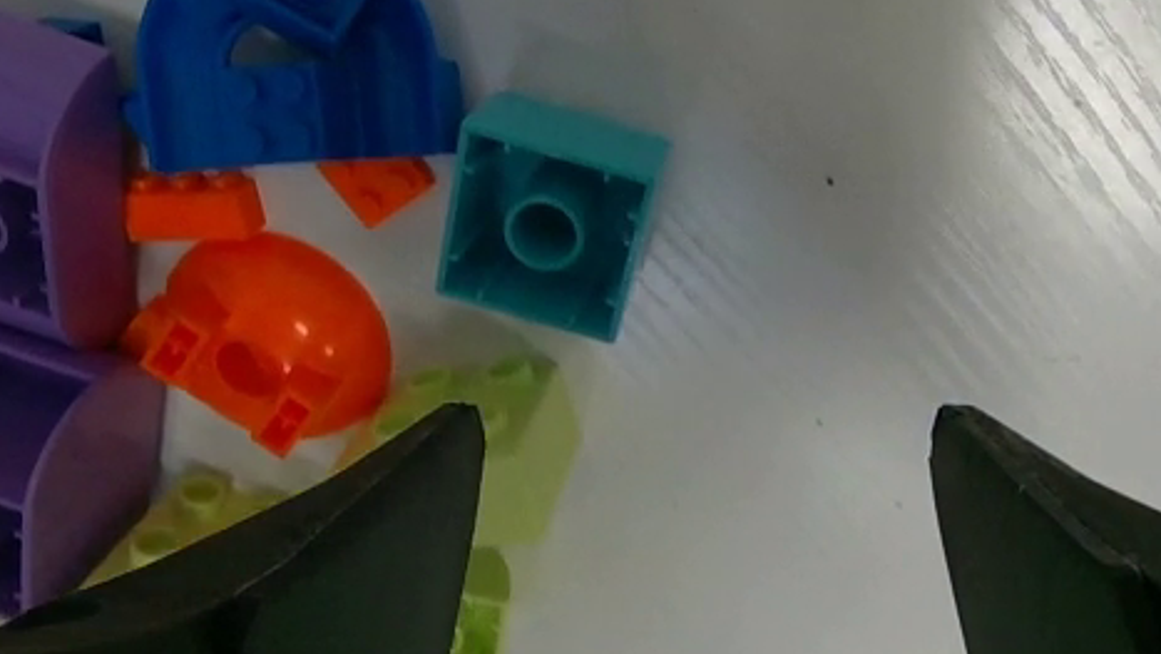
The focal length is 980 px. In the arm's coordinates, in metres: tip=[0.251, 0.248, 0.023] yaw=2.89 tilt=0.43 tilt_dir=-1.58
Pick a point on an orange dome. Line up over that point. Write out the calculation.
Orange dome: at (257, 334)
Spot straight below the gripper: (727, 305)
Offset right in the picture: about -0.089 m
Offset up in the picture: about -0.004 m
Picture right, in the arm's axes = (cos(yaw), sin(yaw)) = (cos(2.89), sin(2.89)) = (-0.969, 0.249)
Picture up, in the arm's axes = (-sin(yaw), cos(yaw)) = (-0.249, -0.969)
Move = offset right * picture right + offset up * picture up = -0.089 * (-0.969, 0.249) + (-0.004) * (-0.249, -0.969) = (0.087, -0.018) m
New position = tip + move = (0.251, 0.248) + (0.087, -0.018) = (0.338, 0.230) m
Length of the move = sqrt(0.087^2 + (-0.018)^2) = 0.089 m
Already lined up (within 0.02 m)? 0.089 >= 0.02, so no
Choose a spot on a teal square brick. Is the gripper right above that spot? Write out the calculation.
Teal square brick: at (548, 212)
Spot straight below the gripper: (727, 305)
Offset right in the picture: about -0.029 m
Offset up in the picture: about 0.024 m
Picture right, in the arm's axes = (cos(yaw), sin(yaw)) = (cos(2.89), sin(2.89)) = (-0.969, 0.249)
Picture up, in the arm's axes = (-sin(yaw), cos(yaw)) = (-0.249, -0.969)
Move = offset right * picture right + offset up * picture up = -0.029 * (-0.969, 0.249) + 0.024 * (-0.249, -0.969) = (0.022, -0.030) m
New position = tip + move = (0.251, 0.248) + (0.022, -0.030) = (0.273, 0.218) m
Length of the move = sqrt(0.022^2 + (-0.030)^2) = 0.037 m
Lined up (within 0.02 m)? 0.037 >= 0.02, so no
